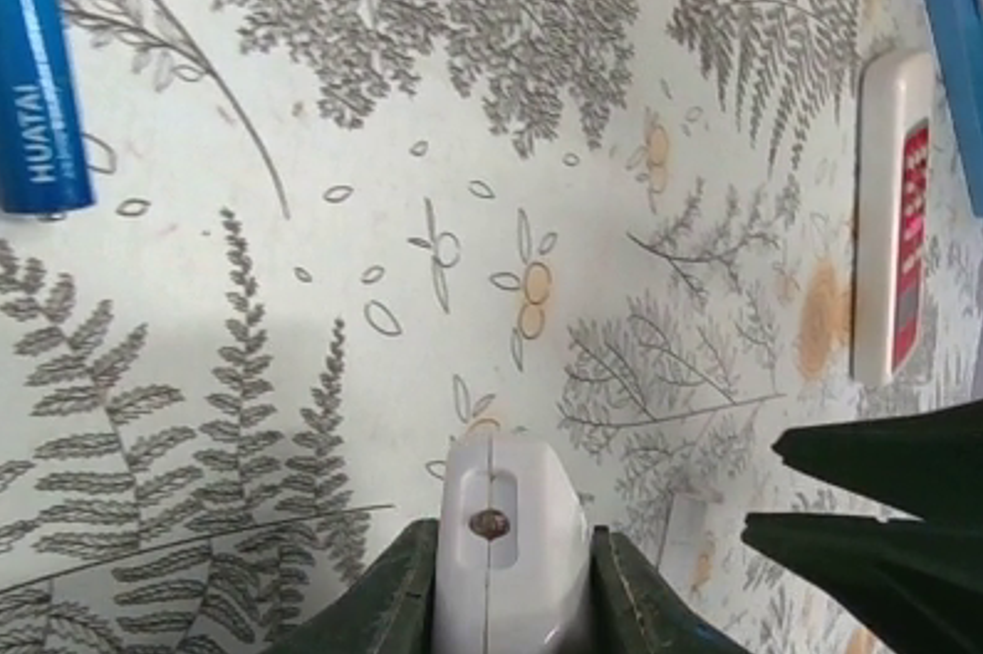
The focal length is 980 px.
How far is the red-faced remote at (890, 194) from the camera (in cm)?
38.9
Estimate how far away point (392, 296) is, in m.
0.170
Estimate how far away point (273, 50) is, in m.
0.140
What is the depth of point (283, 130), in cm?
14.4
